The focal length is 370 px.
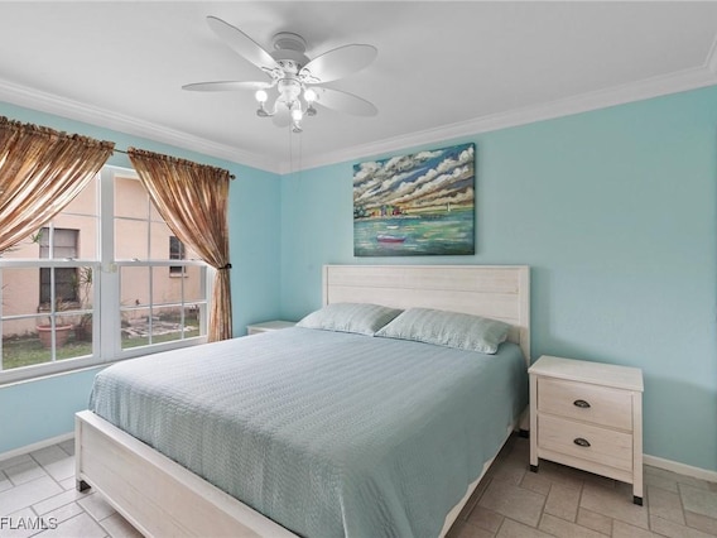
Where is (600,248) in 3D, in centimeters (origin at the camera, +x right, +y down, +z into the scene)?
(161, -14, 241)

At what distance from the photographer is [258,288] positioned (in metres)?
4.03

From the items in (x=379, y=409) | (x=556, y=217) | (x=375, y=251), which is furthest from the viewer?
(x=375, y=251)

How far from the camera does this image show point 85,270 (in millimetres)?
2969

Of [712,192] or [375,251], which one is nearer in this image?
[712,192]

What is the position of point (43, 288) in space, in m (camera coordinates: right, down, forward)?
(-2.24, 0.14, 2.76)

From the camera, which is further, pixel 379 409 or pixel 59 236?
pixel 59 236

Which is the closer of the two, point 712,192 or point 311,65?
point 311,65

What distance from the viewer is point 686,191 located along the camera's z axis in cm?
214

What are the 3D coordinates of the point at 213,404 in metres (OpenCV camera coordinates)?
(-0.60, 0.57, 1.59)

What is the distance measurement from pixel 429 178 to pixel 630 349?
1891 millimetres

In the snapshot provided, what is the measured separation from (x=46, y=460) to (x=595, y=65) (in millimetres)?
4120

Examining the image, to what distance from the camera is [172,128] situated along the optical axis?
10.4ft

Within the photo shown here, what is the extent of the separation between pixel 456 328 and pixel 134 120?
2.90 meters

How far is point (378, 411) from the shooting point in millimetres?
1507

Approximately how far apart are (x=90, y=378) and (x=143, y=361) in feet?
3.64

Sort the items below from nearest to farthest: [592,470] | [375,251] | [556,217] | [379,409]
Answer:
[379,409], [592,470], [556,217], [375,251]

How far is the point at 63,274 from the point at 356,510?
2.87 m

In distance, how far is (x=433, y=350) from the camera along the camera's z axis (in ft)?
7.97

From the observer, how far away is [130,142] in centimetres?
306

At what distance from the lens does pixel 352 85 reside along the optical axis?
7.75ft

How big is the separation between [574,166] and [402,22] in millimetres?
1566

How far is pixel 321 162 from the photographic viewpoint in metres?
3.87
